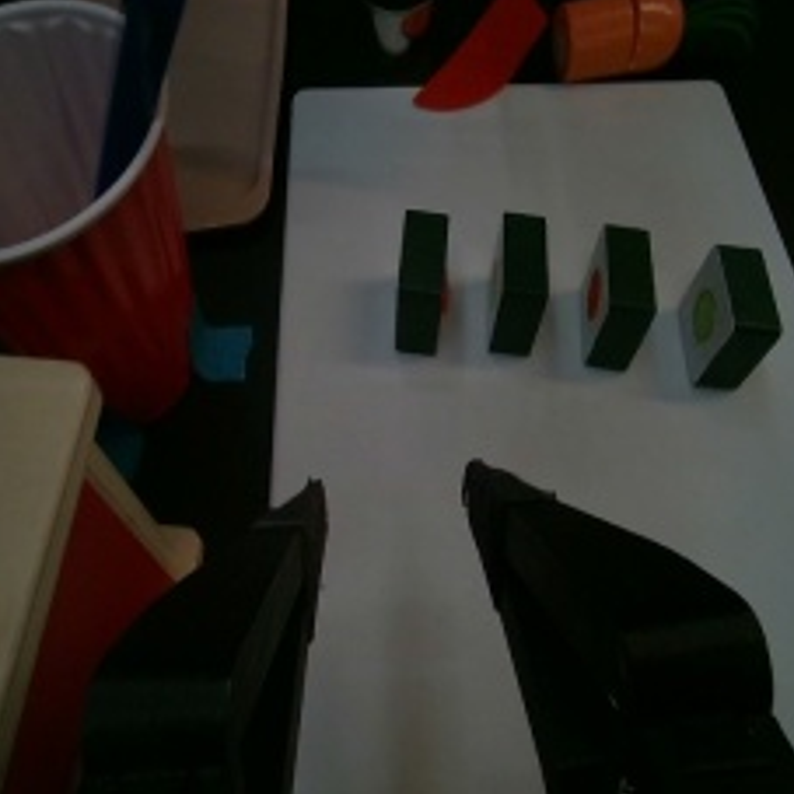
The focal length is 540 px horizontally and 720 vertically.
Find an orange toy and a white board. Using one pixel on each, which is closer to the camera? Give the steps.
Orange toy: at (620, 19), depth ≈ 32.8 cm
White board: at (634, 452), depth ≈ 24.9 cm
Depths: 24.9 < 32.8
Closer: white board
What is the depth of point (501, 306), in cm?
24.4
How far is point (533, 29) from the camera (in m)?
0.36
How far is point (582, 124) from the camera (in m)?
0.33
